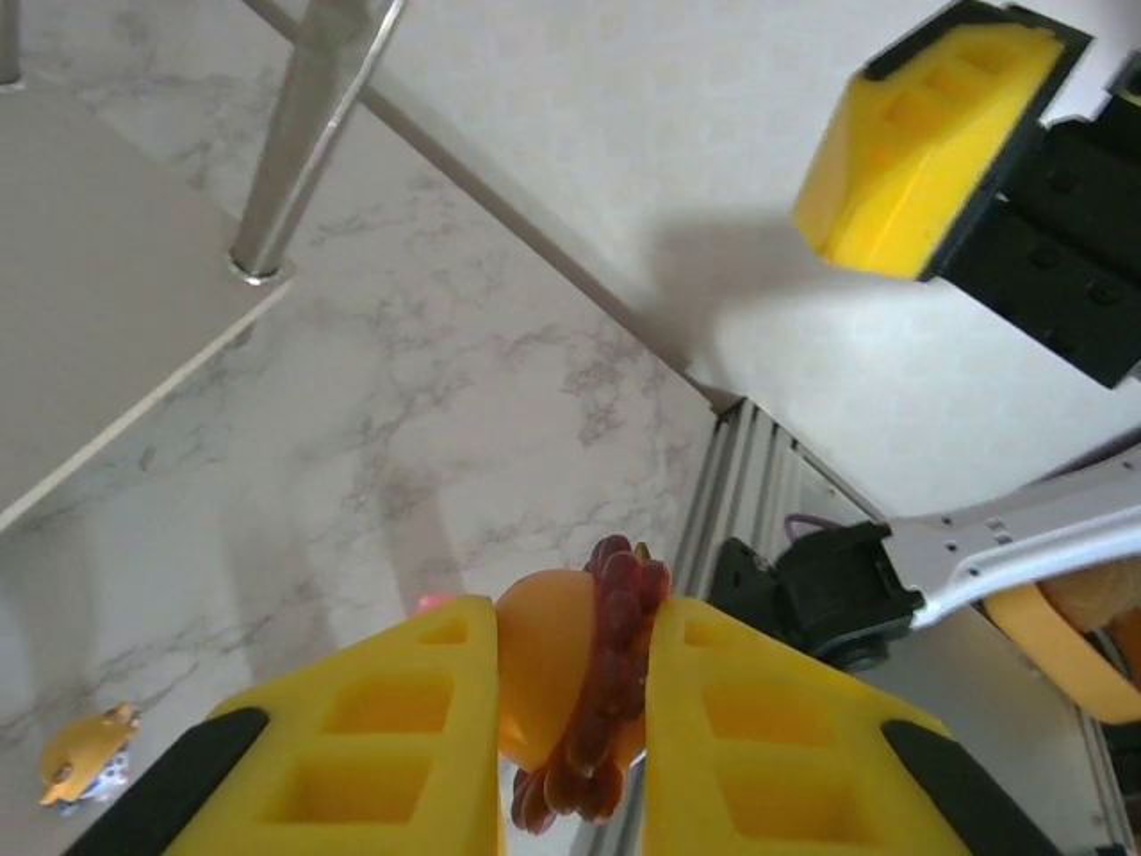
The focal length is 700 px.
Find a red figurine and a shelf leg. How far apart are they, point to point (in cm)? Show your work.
Red figurine: at (567, 696), depth ≈ 8.1 cm
Shelf leg: at (305, 143), depth ≈ 33.3 cm
Gap across the image ≈ 20.9 cm
Depth gap = 33.3 − 8.1 = 25.2 cm
Distance = √(gap across the image² + depth gap²) = √(20.9² + 25.2²) = 32.7 cm
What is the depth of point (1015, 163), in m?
0.166
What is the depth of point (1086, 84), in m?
0.483
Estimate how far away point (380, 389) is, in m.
0.484
